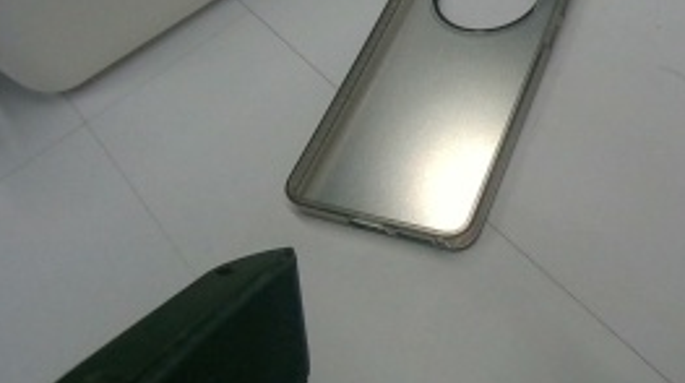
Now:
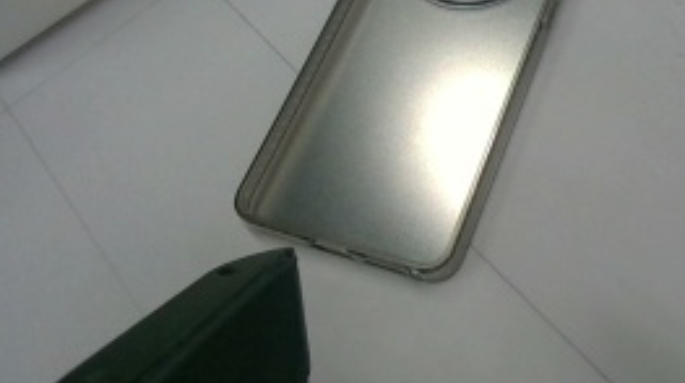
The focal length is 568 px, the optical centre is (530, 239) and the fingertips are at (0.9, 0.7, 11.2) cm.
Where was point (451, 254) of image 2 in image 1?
[471, 224]
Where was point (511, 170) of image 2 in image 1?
[522, 160]
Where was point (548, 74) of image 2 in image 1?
[551, 85]
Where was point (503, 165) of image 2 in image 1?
[515, 155]
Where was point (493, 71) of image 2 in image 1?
[503, 82]
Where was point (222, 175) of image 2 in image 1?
[271, 172]
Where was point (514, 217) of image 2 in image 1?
[524, 197]
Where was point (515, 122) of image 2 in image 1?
[523, 123]
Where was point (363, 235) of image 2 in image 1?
[394, 213]
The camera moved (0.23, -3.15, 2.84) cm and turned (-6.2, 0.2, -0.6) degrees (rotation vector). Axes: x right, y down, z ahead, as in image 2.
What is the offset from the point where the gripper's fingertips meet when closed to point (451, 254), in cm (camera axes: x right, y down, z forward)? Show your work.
Match in image 1: (471, 224)
Lens distortion: small
Corrected for the turn = (471, 224) rotated by (6.2, -0.2, 0.6) degrees = (469, 161)
Parallax in y = 161 - 254 = -93 px
Pixels from centre = 161 - 239 = -78 px
Depth = (focal length · move down - pixels from centre · move ahead) / parallax = (568 · (-3.15) - (-78) · 2.84) / (-93) = (-1789.2 - (-221.52)) / (-93) = -1567.68 / (-93) = 16.9 cm
Right of the camera = (x - centre x) · depth / focal length = (451 - 530) · 16.9 / 568 = -2.4 cm
Down from the camera = (y - centre y) · depth / focal length = (254 - 239) · 16.9 / 568 = 0.4 cm
From the fingertips = (right, down, depth) - fingertips = (-2.4, 0.4, 16.9) - (0.9, 0.7, 11.2) = (-3.3, -0.3, 5.7) cm
Between the fingers? no
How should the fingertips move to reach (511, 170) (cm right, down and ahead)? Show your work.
Match in image 1: (522, 160)
Lens distortion: small
Corrected for the turn = (522, 160) rotated by (6.2, -0.2, 0.6) degrees = (521, 96)
Parallax in y = 96 - 170 = -74 px
Pixels from centre = 96 - 239 = -143 px
Depth = (focal length · move down - pixels from centre · move ahead) / parallax = (568 · (-3.15) - (-143) · 2.84) / (-74) = (-1789.2 - (-406.12)) / (-74) = -1383.08 / (-74) = 18.7 cm
Right of the camera = (x - centre x) · depth / focal length = (511 - 530) · 18.7 / 568 = -0.6 cm
Down from the camera = (y - centre y) · depth / focal length = (170 - 239) · 18.7 / 568 = -2.3 cm
From the fingertips = (right, down, depth) - fingertips = (-0.6, -2.3, 18.7) - (0.9, 0.7, 11.2) = (-1.5, -3.0, 7.5) cm
Between the fingers? no
